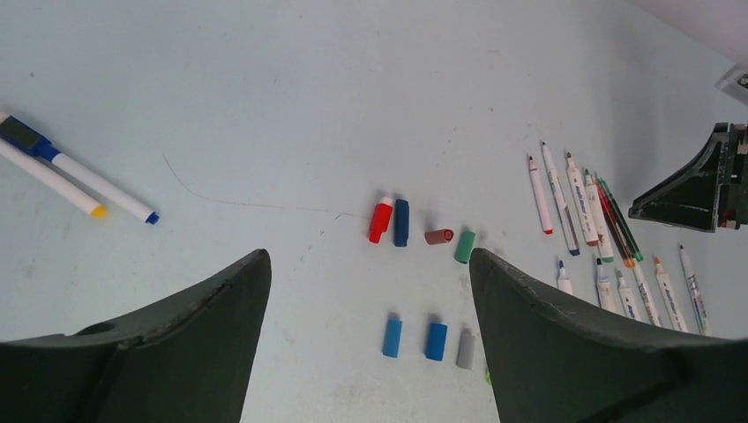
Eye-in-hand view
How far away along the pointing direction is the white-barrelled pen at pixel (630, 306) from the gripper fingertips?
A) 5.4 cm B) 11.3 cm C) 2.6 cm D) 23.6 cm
B)
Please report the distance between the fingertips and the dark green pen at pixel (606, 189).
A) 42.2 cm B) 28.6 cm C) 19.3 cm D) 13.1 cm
A)
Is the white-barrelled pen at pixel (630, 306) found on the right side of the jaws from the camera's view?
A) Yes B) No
A)
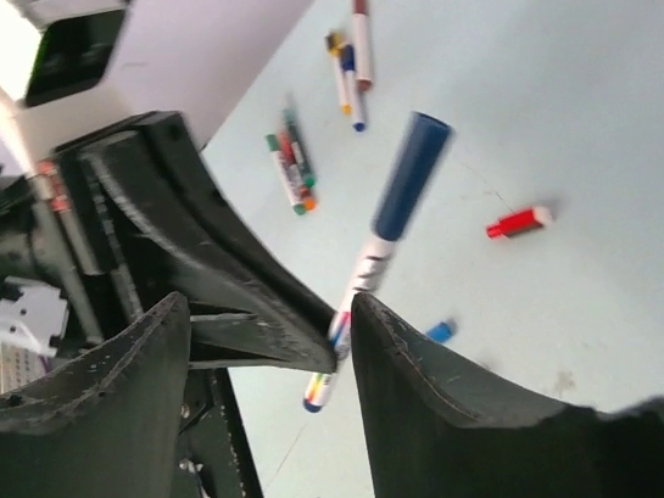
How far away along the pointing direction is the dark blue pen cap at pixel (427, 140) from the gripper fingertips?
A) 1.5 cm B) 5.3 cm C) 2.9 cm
C)
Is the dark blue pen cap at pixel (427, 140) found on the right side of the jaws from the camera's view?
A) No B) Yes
B)
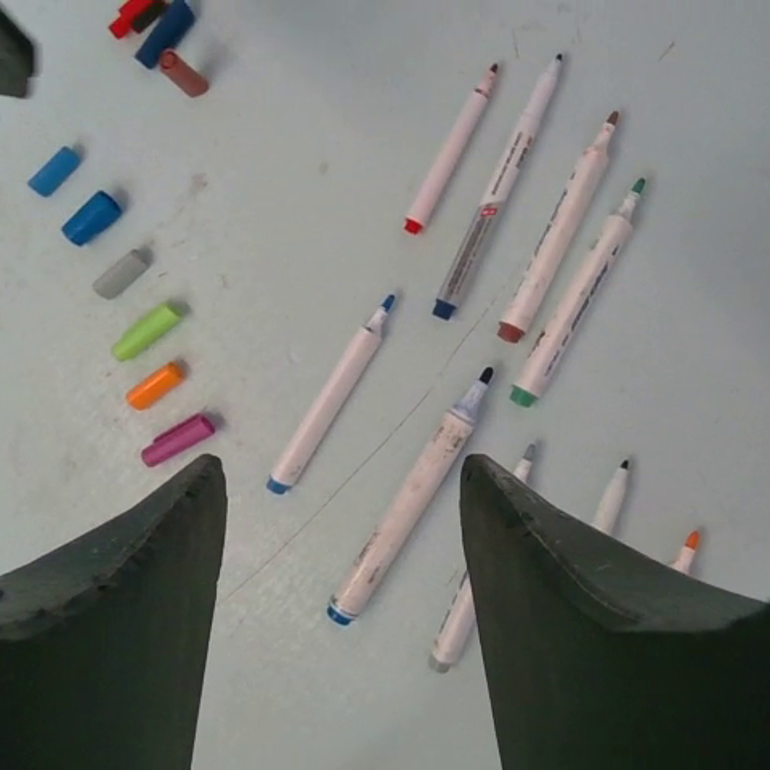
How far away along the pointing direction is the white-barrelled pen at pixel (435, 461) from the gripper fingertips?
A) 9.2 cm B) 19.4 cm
A)
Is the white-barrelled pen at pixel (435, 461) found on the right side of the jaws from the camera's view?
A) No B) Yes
B)
